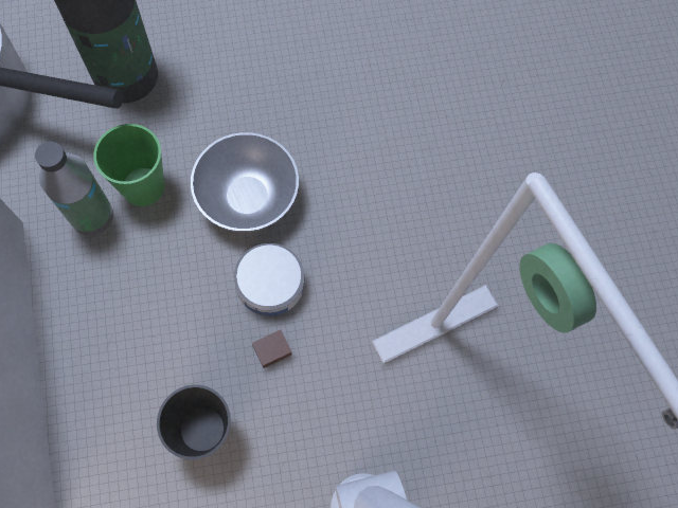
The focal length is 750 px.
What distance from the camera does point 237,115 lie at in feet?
3.302

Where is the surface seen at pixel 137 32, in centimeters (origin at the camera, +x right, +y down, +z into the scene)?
(-24.6, -27.0, 90.3)

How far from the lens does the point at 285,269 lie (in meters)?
0.901

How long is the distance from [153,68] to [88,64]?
0.296 ft

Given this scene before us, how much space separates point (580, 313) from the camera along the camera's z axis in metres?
0.523

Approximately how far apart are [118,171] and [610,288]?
649 mm

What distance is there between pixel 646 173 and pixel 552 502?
44.7cm

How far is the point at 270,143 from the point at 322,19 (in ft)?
0.766

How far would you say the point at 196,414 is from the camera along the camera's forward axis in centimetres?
87.0

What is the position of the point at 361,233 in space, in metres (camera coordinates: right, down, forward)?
(0.029, -0.026, 0.959)

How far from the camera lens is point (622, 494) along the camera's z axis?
2.850ft

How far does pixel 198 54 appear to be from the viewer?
1.035 meters

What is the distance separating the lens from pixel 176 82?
1019 millimetres

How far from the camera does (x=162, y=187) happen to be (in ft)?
3.114

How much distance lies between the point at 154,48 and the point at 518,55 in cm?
50.9

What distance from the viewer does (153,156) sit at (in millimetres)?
934

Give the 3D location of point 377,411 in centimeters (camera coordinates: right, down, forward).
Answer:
(4.5, 18.5, 88.6)
